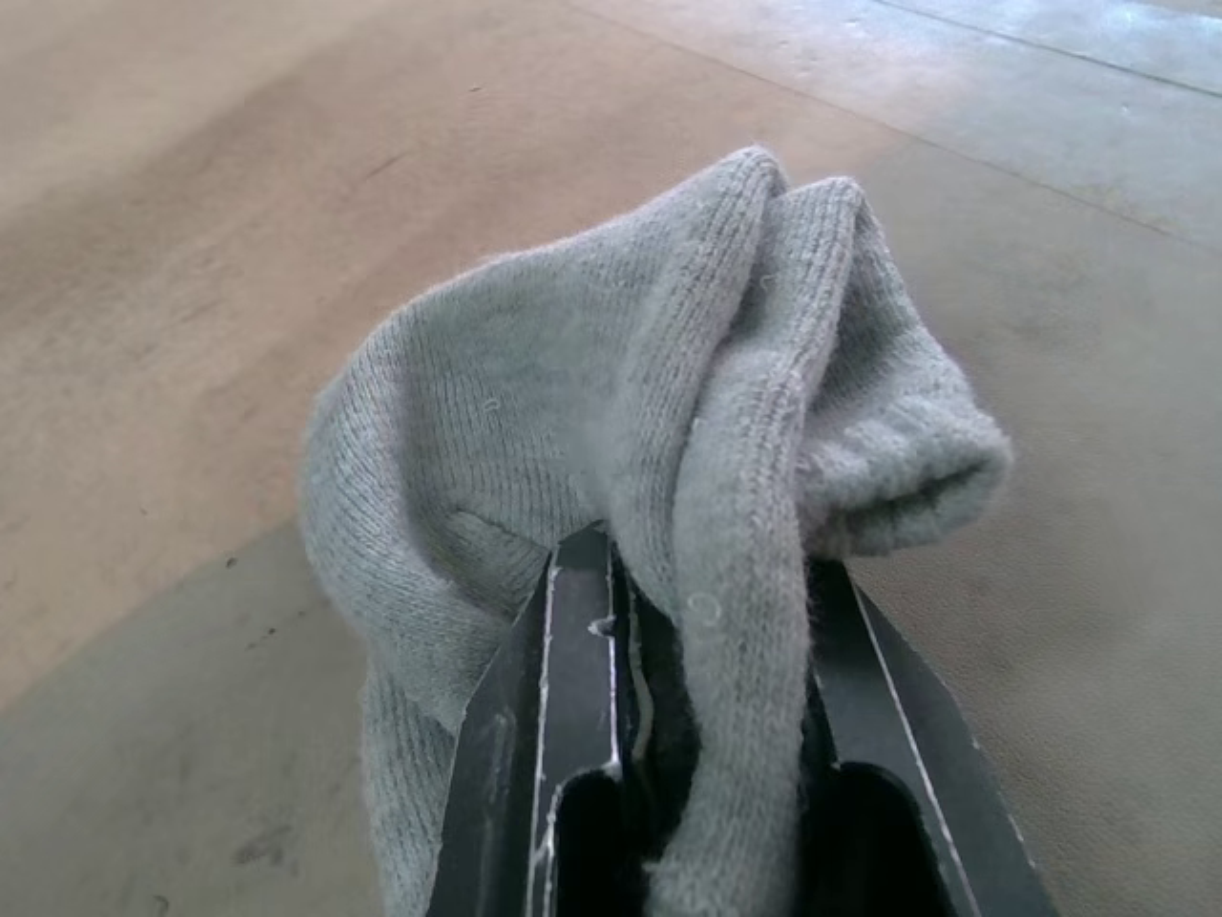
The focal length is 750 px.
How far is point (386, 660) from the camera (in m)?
0.090
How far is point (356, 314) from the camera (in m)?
0.158
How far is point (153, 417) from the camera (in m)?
0.156
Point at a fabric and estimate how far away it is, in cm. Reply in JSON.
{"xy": [711, 373], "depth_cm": 7.6}
